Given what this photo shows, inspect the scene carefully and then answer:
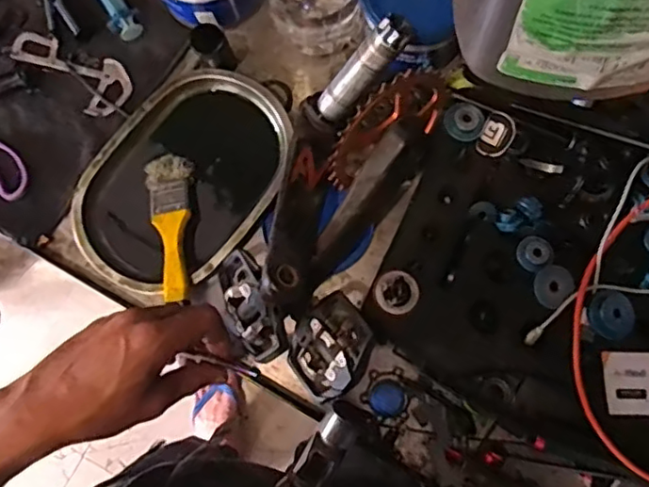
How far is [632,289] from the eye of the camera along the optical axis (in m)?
0.495

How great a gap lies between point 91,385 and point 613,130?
0.460m

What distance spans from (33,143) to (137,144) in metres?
0.102

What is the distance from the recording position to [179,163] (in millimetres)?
566

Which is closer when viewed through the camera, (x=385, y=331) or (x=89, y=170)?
(x=385, y=331)

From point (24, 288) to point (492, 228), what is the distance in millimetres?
1289

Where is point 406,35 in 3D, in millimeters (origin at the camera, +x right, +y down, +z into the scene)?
(67, -168, 463)

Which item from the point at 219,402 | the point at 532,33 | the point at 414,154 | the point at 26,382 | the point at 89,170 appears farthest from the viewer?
the point at 219,402

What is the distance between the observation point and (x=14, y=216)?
0.573m

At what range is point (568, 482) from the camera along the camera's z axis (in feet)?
1.726

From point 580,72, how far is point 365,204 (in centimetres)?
37.3

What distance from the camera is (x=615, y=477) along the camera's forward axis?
1.712 feet

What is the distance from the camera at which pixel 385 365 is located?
0.555m

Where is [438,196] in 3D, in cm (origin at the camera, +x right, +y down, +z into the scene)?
(10.5, -4.3, 53.0)

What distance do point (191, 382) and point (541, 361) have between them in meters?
0.288

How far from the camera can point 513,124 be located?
0.514 meters

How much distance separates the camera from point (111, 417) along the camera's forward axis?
396 mm

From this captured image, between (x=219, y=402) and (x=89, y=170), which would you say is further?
(x=219, y=402)

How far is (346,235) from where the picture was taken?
0.515m

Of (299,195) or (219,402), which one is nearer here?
(299,195)

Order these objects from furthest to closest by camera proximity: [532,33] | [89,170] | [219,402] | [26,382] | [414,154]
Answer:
[219,402]
[89,170]
[414,154]
[26,382]
[532,33]

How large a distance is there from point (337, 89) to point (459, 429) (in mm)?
325

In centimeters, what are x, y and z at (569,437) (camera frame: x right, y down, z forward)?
(22.0, 17.2, 52.3)
